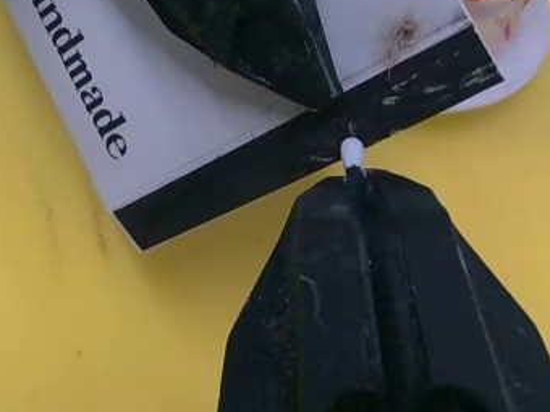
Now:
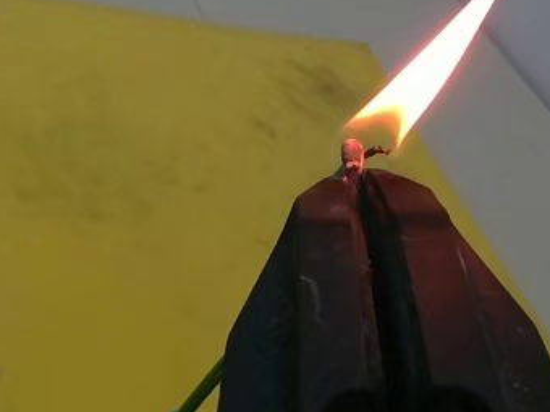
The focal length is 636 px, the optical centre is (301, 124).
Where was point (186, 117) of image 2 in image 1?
out of view
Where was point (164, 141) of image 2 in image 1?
out of view
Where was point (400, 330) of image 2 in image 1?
on the gripper
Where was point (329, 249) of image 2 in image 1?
on the gripper
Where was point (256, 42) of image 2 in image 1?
out of view
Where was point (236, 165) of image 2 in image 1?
out of view
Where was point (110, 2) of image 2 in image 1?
out of view
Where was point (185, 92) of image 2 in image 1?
out of view
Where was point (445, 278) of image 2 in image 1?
on the gripper
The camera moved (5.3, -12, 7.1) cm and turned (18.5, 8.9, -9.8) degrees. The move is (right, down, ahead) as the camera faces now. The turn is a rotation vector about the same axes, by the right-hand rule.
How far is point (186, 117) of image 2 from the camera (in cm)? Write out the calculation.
Same point in image 1: out of view, so can't triangulate
Depth by eye ~ 36.6 cm
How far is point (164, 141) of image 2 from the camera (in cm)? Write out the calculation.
Same point in image 1: out of view, so can't triangulate
Depth by eye ~ 34.2 cm
